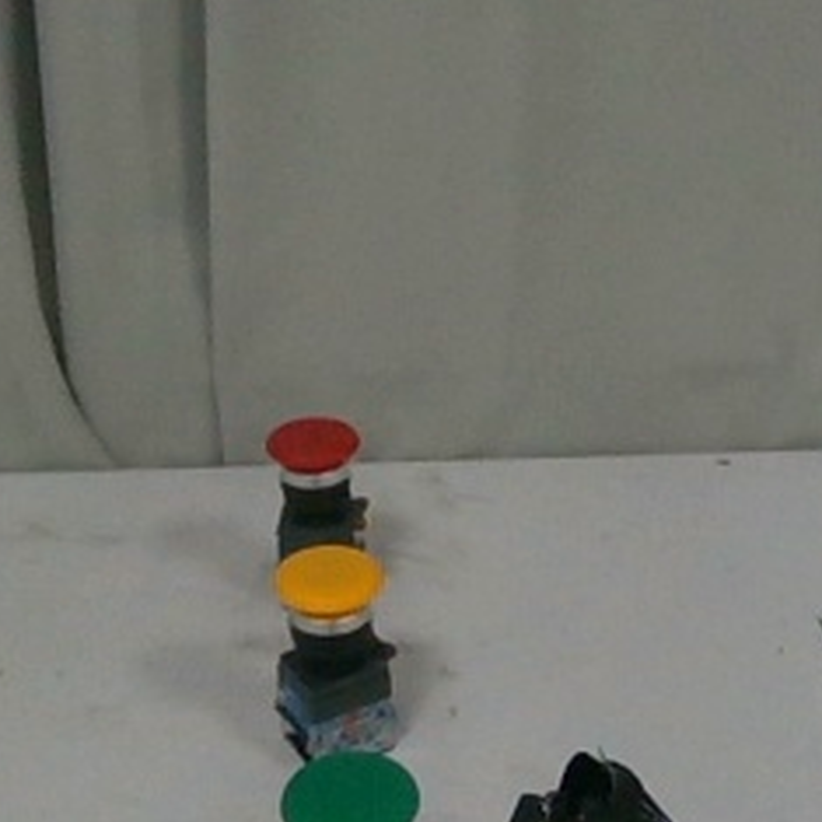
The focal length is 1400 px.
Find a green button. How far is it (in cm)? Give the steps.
Position in the image: (348, 799)
Edges: (285, 804), (417, 804)
Size in pixels = 417 - 285 = 132 px
Actual size ≈ 3.6 cm
Depth = focal length * actual size / size in pixels = 1400 * 3.6 / 132 = 38.2 cm
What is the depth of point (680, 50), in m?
0.565
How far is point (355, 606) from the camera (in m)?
0.466
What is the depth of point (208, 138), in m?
0.589
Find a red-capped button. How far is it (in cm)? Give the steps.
Position in the image: (309, 442)
Edges: (267, 445), (358, 445)
Size in pixels = 358 - 267 = 91 px
Actual size ≈ 3.7 cm
Depth = focal length * actual size / size in pixels = 1400 * 3.7 / 91 = 56.9 cm
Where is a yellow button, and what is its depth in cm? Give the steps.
Position in the image: (327, 582)
Edges: (278, 582), (383, 582)
Size in pixels = 383 - 278 = 105 px
Actual size ≈ 3.6 cm
Depth = focal length * actual size / size in pixels = 1400 * 3.6 / 105 = 48.0 cm
